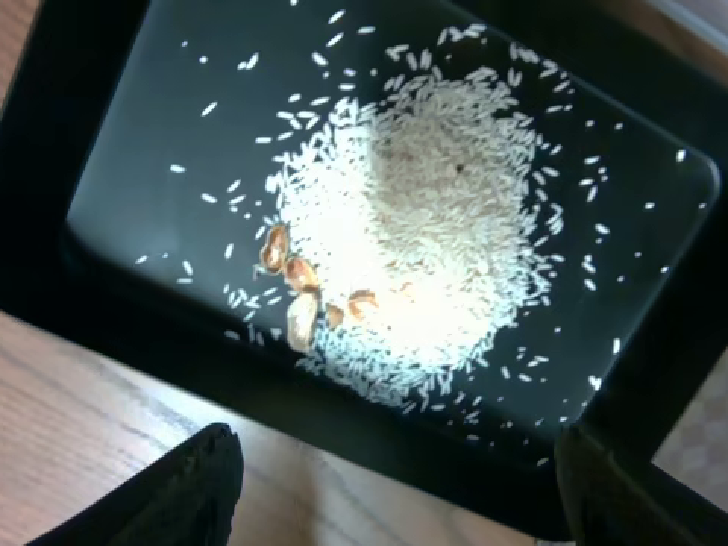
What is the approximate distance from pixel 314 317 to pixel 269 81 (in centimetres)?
9.9

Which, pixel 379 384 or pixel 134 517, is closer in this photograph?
pixel 134 517

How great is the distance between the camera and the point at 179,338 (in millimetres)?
211

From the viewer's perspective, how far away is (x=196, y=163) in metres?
0.206

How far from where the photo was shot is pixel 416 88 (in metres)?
0.199

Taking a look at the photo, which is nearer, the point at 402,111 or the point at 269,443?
the point at 402,111

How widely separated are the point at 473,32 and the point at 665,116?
86mm

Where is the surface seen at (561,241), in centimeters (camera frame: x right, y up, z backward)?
(8.8, 1.4, -21.3)

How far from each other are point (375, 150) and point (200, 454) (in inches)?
5.86

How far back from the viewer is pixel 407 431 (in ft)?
0.744

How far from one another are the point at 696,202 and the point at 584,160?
0.057 m

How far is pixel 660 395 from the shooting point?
0.203m

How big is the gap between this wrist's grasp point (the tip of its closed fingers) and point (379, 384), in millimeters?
133

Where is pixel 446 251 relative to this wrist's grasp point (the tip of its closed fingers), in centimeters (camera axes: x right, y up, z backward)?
(3.1, 4.3, -11.7)

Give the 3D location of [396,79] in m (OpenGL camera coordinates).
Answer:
(0.013, 0.078, -0.199)

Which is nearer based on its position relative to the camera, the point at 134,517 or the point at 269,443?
the point at 134,517

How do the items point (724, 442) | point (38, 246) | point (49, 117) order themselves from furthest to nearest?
1. point (724, 442)
2. point (38, 246)
3. point (49, 117)

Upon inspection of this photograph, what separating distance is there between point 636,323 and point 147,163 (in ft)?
0.743

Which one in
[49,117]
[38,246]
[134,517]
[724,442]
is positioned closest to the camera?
[134,517]

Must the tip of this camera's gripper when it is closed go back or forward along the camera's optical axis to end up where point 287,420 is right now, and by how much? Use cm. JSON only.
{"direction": "forward", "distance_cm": 10.0}

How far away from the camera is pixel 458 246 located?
0.211 m

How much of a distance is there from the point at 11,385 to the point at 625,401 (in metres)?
0.280

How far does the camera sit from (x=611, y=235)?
0.213m

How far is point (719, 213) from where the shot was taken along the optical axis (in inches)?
8.15

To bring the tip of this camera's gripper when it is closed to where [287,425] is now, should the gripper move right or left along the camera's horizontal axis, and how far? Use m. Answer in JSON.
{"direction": "left", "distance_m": 0.034}

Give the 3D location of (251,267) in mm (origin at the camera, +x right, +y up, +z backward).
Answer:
(-48, 2, -215)

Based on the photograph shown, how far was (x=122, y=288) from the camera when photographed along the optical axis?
0.217m
